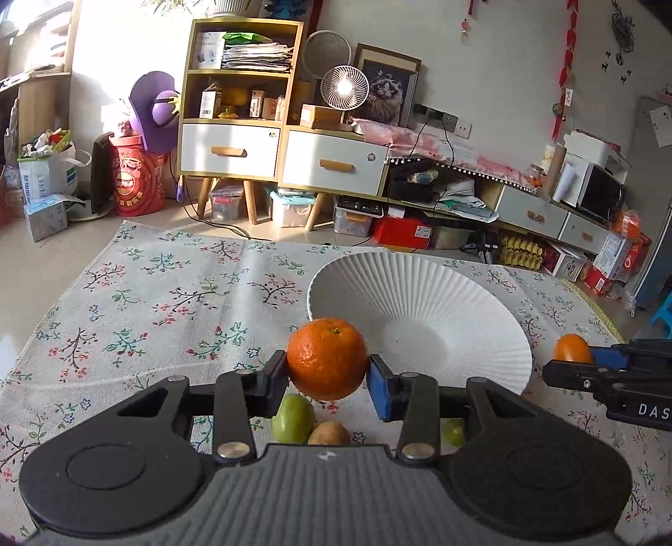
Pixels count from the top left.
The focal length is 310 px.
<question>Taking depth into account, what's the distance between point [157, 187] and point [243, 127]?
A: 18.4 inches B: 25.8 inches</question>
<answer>A</answer>
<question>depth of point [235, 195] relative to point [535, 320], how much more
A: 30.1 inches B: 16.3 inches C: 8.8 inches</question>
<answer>A</answer>
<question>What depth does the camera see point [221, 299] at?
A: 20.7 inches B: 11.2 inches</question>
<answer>B</answer>
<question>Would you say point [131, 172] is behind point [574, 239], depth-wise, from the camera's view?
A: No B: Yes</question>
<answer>A</answer>
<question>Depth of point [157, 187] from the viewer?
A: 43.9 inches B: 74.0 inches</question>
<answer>A</answer>
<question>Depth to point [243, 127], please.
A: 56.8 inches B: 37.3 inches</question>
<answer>B</answer>
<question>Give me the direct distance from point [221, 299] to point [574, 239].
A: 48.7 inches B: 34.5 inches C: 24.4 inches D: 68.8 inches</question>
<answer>D</answer>
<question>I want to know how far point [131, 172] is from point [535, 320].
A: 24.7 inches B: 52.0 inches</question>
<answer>B</answer>
